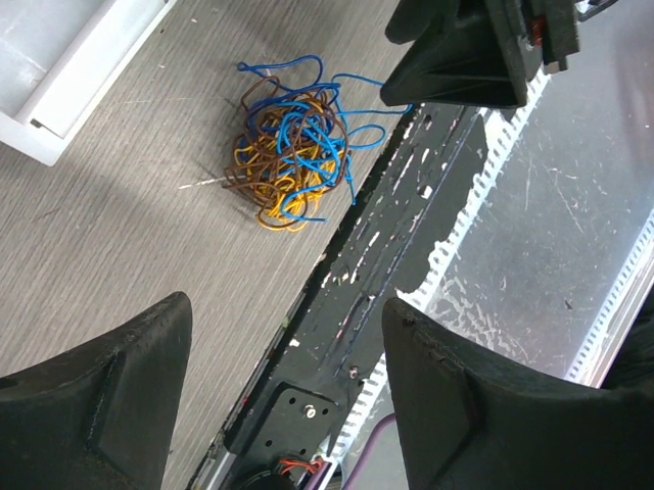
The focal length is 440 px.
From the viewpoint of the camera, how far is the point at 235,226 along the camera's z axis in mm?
308

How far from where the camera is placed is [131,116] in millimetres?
253

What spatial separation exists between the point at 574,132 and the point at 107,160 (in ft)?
1.590

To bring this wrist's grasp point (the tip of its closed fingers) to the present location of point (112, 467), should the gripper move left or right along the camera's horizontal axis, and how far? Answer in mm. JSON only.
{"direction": "left", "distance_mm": 26}

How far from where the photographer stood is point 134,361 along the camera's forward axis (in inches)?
3.62

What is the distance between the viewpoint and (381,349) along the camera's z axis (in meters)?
0.417

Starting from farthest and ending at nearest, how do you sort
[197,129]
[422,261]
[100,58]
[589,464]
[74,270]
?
[422,261]
[197,129]
[74,270]
[100,58]
[589,464]

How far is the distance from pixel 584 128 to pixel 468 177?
0.192 meters

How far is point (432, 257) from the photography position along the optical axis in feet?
1.403

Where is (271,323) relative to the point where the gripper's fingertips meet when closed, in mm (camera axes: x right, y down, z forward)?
(-30, 42, 195)

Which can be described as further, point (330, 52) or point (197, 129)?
point (330, 52)

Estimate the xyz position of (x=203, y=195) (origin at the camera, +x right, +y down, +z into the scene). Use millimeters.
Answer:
(-82, -33, 289)

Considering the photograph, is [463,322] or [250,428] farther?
[463,322]

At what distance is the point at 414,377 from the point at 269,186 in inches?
7.93

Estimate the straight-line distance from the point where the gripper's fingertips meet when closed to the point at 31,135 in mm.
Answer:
142

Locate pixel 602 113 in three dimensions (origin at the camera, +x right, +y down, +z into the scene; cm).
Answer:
(31.6, -15.1, 53.2)

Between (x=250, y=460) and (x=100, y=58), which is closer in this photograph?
(x=100, y=58)

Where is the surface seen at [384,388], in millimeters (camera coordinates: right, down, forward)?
(55, 139, 433)

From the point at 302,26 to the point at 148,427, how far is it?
28.0cm

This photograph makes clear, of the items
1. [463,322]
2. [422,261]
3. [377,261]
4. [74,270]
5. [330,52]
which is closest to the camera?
[74,270]

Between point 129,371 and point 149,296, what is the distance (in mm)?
211

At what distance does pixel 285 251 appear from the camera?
337 millimetres

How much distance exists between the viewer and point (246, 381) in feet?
1.132

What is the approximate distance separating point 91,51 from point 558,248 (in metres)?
0.529

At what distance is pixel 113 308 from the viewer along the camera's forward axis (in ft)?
0.894

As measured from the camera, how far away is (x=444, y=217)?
0.421 metres

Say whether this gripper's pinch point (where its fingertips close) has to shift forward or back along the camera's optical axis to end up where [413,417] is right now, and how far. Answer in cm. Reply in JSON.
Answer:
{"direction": "back", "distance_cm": 3.7}
